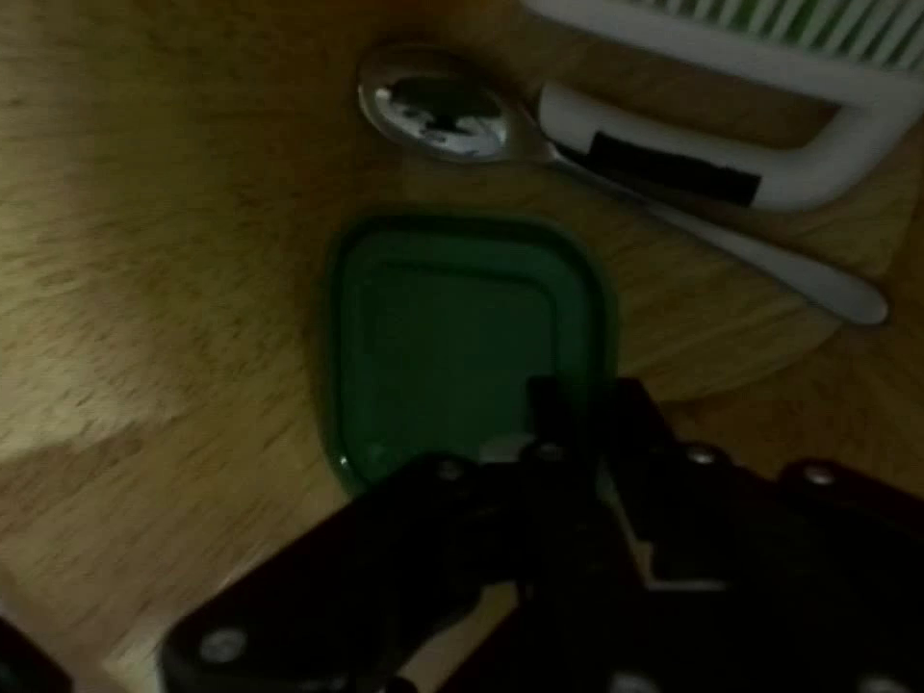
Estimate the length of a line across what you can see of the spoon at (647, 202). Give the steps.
True span ≈ 17.4 cm
Edges: (360, 68), (887, 314)
Apparent span = √((887 - 360)² + (314 - 68)²) = 582 px
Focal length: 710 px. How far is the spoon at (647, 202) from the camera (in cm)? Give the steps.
Distance from the camera = focal length · true span / apparent span = 710 · 17.4 / 582 = 21.2 cm
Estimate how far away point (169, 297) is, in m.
0.19
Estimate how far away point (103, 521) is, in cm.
17.9
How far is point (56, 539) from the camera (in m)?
0.17
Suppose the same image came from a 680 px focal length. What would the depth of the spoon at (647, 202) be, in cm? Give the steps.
Distance from the camera = focal length · true span / apparent span = 680 · 17.4 / 582 = 20.3 cm
